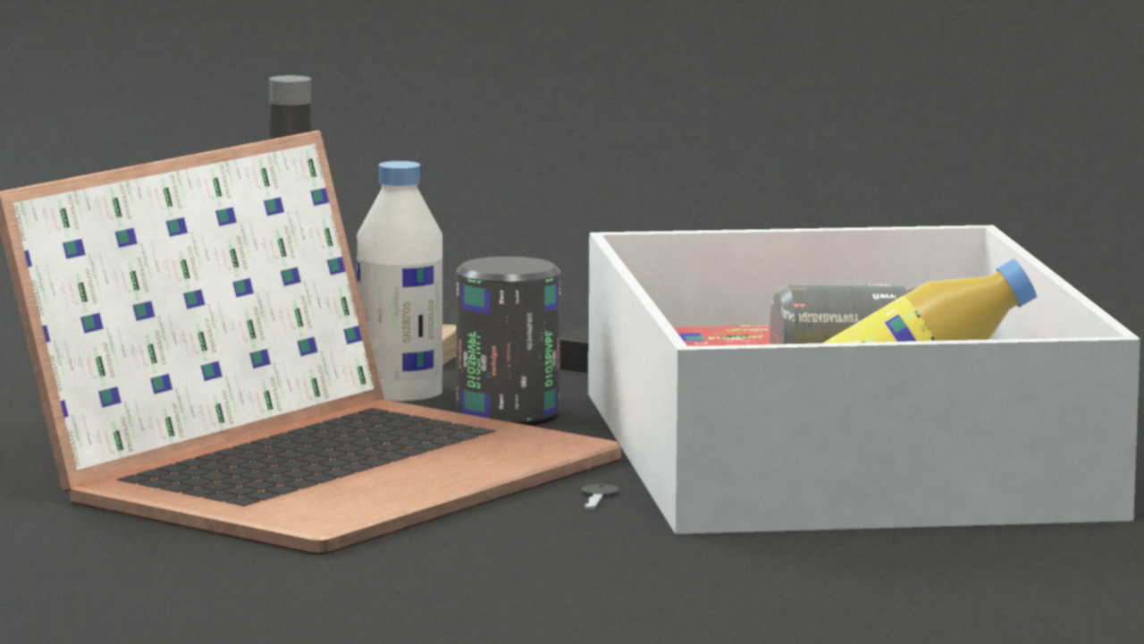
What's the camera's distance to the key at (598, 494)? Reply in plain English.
The key at (598, 494) is at a depth of 2.67 m.
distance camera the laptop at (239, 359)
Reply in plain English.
The camera sees the laptop at (239, 359) at a depth of 2.79 m.
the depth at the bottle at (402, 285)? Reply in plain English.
Relative to the camera, the bottle at (402, 285) sits at a depth of 2.93 m.
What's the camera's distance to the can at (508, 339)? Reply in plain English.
The can at (508, 339) is at a depth of 2.85 m.
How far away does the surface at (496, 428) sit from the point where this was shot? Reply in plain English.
In this image, the depth of the surface at (496, 428) is roughly 2.81 m.
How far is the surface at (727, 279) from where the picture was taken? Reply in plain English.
The camera's distance to the surface at (727, 279) comes out to 2.96 m.
